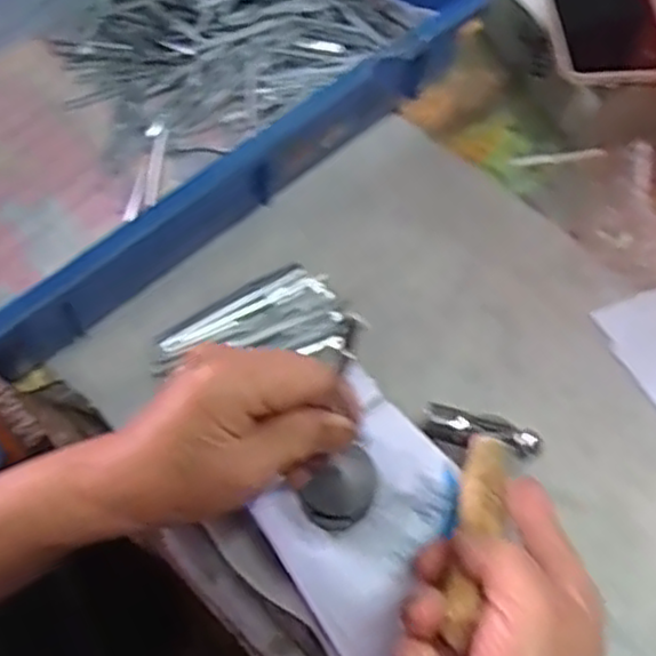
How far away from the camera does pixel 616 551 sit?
430mm

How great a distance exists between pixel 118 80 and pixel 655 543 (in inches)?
17.91

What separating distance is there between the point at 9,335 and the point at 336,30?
13.21 inches

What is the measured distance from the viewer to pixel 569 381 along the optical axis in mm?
478

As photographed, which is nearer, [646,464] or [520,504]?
[520,504]

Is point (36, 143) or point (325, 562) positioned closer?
point (325, 562)

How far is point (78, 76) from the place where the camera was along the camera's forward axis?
56.8 centimetres

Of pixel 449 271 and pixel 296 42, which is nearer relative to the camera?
pixel 449 271

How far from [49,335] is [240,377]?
0.609 ft

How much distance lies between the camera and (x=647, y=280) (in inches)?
19.96

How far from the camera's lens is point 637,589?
0.42 m

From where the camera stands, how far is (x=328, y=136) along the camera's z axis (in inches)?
20.79

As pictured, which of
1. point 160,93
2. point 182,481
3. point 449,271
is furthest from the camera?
point 160,93

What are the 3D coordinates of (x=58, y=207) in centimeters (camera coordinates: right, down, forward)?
(-17.7, -7.9, 51.2)

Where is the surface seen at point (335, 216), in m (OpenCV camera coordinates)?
(0.005, -0.076, 0.541)

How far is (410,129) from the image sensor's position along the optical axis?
57.0cm

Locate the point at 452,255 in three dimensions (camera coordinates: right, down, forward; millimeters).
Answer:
(79, -47, 513)

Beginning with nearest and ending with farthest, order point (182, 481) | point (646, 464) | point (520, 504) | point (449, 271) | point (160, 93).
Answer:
point (182, 481), point (520, 504), point (646, 464), point (449, 271), point (160, 93)

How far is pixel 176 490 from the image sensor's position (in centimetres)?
31.6

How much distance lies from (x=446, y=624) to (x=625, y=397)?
0.22 meters

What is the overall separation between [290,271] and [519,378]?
0.15 m

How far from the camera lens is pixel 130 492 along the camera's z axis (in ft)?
1.04
